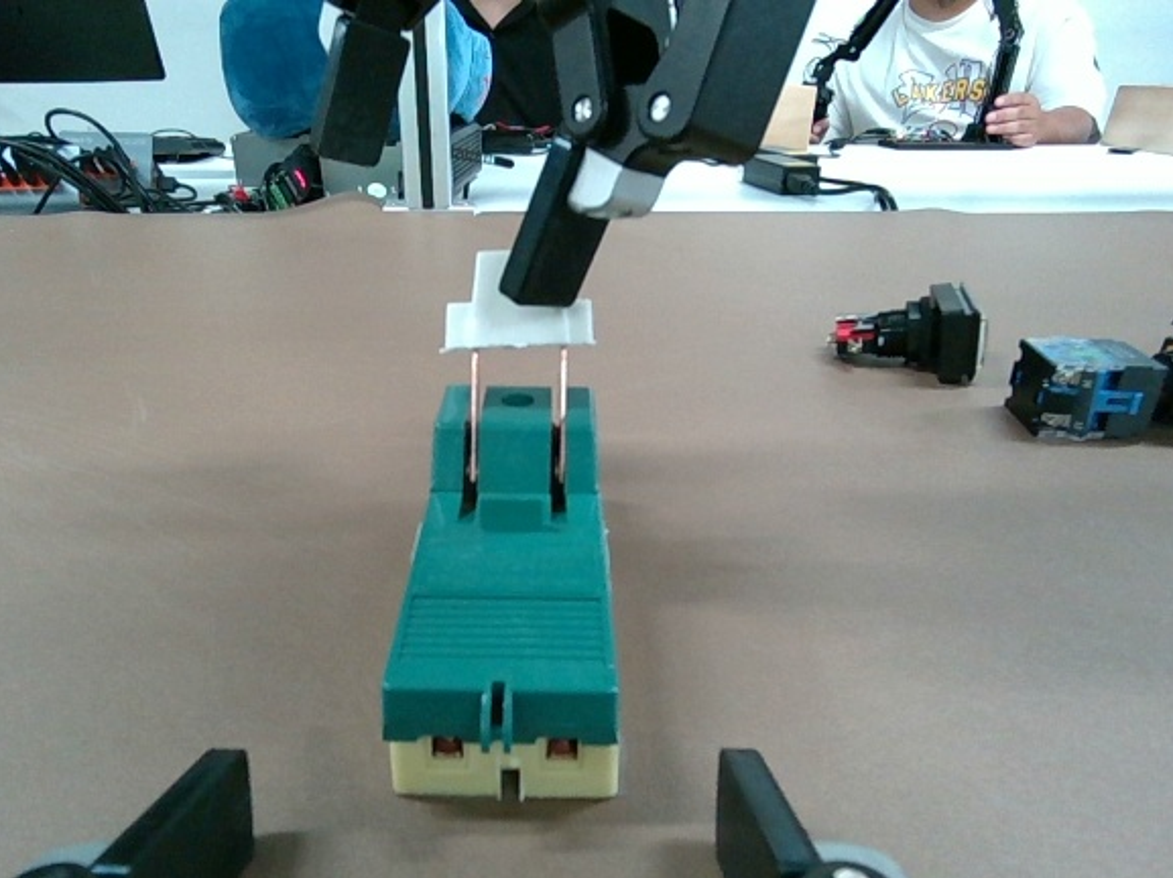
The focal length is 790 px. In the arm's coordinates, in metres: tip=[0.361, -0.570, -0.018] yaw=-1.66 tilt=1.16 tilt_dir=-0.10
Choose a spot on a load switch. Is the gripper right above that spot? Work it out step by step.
Load switch: pixel (499, 610)
Going straight down, the gripper lands at: (485, 794)
Error right in the picture ≈ 0.003 m
Error up in the picture ≈ 0.011 m
Picture right, in the arm's axes = (cos(yaw), sin(yaw)) = (cos(-1.66), sin(-1.66)) = (-0.089, -0.996)
Picture up, in the arm's axes = (-sin(yaw), cos(yaw)) = (0.996, -0.089)
Move = error right * picture right + error up * picture up = 0.003 * (-0.089, -0.996) + 0.011 * (0.996, -0.089) = (0.011, -0.004) m
Target = tip + move = (0.361, -0.570) + (0.011, -0.004) = (0.372, -0.574) m
Distance to move = sqrt(0.011^2 + (-0.004)^2) = 0.012 m
Lined up (within 0.02 m)? 0.012 < 0.02, so yes
